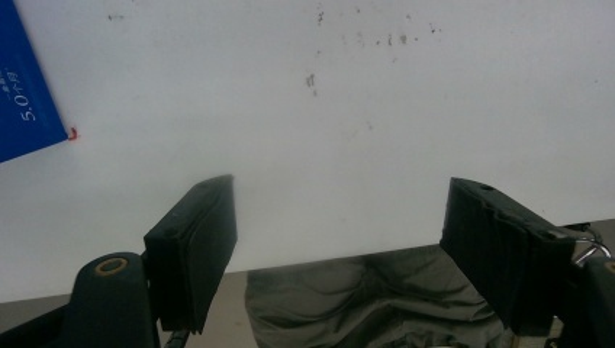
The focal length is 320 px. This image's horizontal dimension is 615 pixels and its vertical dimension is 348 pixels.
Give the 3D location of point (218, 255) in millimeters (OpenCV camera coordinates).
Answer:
(-24, 22, 85)

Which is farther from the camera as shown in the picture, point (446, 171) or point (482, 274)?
point (446, 171)

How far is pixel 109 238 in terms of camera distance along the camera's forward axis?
0.275 metres

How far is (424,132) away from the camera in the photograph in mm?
259

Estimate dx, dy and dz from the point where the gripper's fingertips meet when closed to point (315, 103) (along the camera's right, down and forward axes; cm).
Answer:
(-0.4, -6.2, 13.1)

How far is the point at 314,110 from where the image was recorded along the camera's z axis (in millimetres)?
247

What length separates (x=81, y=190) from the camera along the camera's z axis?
0.258m

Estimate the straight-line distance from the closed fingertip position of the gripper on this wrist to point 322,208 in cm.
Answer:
16.5

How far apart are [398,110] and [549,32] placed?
0.411ft

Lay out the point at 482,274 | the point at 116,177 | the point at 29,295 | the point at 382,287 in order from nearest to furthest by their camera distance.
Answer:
the point at 482,274 → the point at 116,177 → the point at 29,295 → the point at 382,287

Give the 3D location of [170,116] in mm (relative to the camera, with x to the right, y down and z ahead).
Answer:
(-106, -44, 241)

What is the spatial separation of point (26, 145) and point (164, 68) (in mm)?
101

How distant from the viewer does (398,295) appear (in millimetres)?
449

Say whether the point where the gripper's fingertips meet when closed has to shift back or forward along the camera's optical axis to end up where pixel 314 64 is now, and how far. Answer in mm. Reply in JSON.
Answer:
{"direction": "forward", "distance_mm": 121}

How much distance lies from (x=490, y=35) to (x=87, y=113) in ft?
1.017

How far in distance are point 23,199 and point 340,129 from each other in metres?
0.266

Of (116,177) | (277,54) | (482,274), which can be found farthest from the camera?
(116,177)

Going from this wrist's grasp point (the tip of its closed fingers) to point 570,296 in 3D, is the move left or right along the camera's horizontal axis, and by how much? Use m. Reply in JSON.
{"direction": "right", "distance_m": 0.044}

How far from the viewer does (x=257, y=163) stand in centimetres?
25.9

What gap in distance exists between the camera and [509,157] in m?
0.271

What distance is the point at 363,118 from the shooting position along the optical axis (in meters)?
0.251

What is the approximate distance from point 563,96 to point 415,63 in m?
0.129

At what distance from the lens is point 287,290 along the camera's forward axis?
42.7 centimetres

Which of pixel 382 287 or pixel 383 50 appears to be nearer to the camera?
pixel 383 50

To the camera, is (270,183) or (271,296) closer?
(270,183)

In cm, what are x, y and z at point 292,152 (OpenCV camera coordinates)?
(-1.3, -1.7, 25.7)

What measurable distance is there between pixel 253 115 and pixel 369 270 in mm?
339
